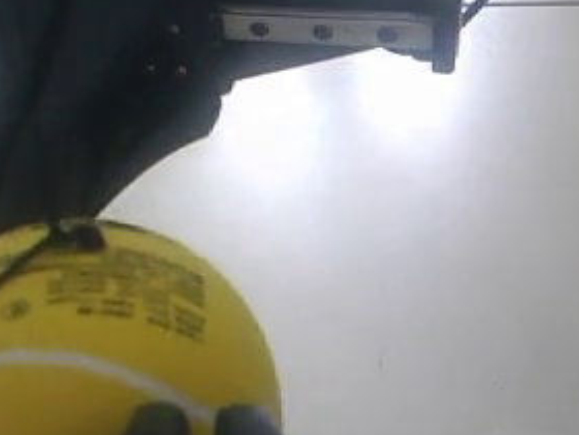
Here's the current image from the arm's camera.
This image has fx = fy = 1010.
| the ball at <73, 407> depth value | 11.8 cm. |
| camera-to-point <340, 346> distance | 46.8 cm. |
| Euclidean the ball at <73, 407>–point <162, 199> | 46.1 cm. |
| depth of point <9, 380> | 11.9 cm. |
| deeper of point <34, 340> and point <296, 162> | Point <296, 162>. |
| spatial distance point <497, 388> to point <296, 162> | 21.3 cm. |
| range to point <162, 199> | 57.6 cm. |
